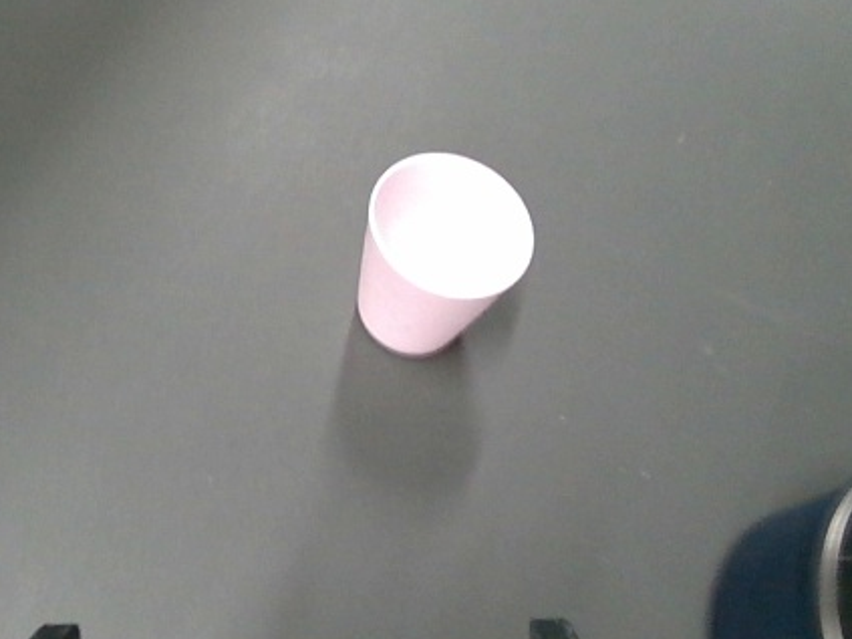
Could you tell me the width of the pink cup @ (448, 230) (inches)? Digits only.

3.7

